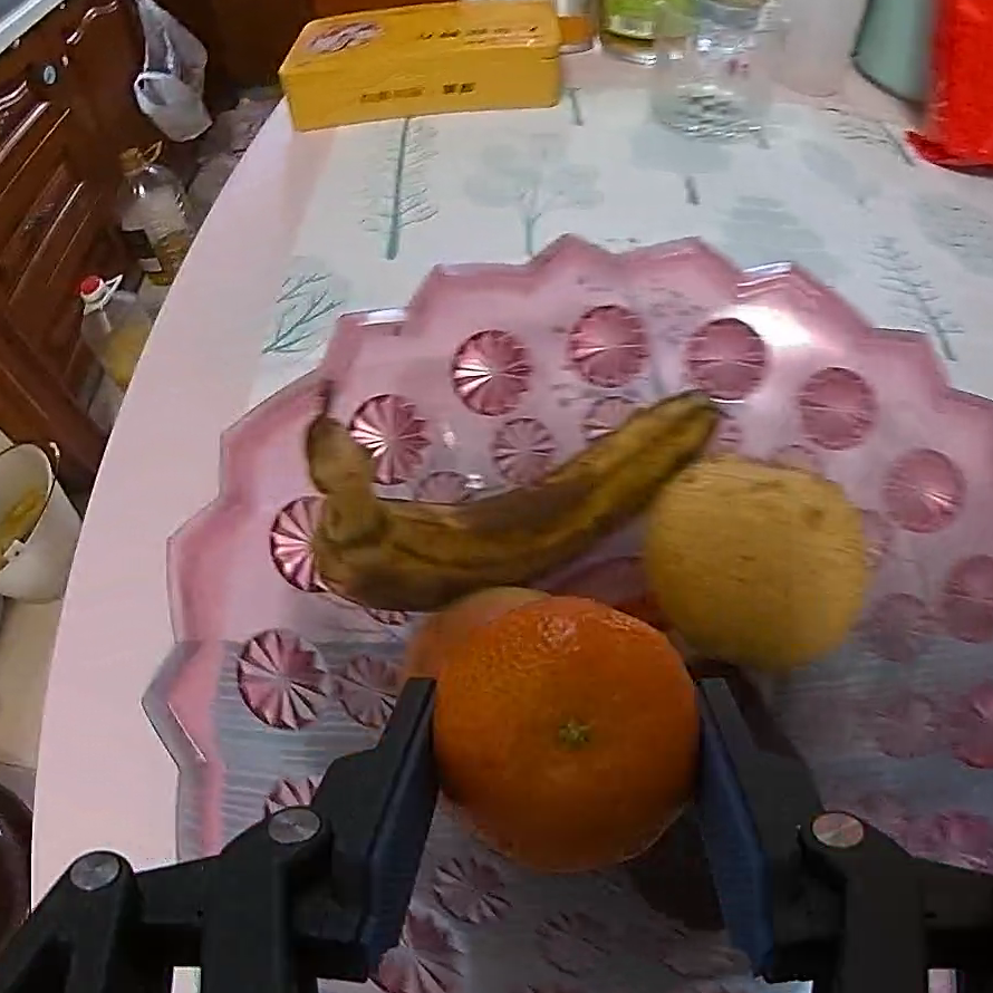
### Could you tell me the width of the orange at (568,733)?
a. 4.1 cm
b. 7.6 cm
a. 4.1 cm

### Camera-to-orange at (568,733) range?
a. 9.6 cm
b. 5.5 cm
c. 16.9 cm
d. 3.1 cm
a. 9.6 cm

